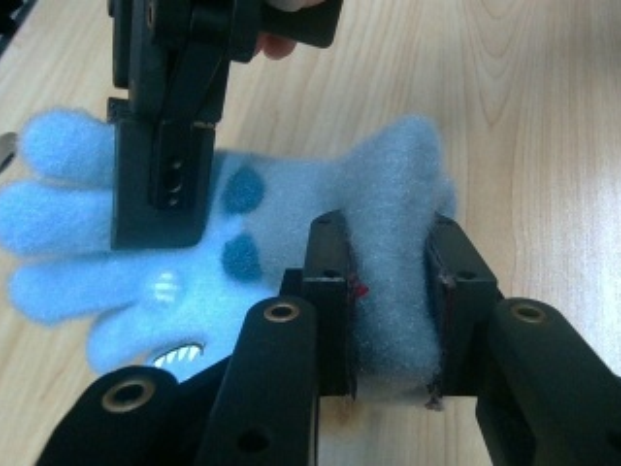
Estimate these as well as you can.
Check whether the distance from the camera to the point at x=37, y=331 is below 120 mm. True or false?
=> false
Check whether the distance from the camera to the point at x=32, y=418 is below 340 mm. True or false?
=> true
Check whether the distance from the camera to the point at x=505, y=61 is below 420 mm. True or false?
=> true
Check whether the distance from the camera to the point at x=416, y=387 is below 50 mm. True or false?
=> false
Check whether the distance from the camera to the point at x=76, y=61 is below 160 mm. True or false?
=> false
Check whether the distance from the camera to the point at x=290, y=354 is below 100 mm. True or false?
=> true
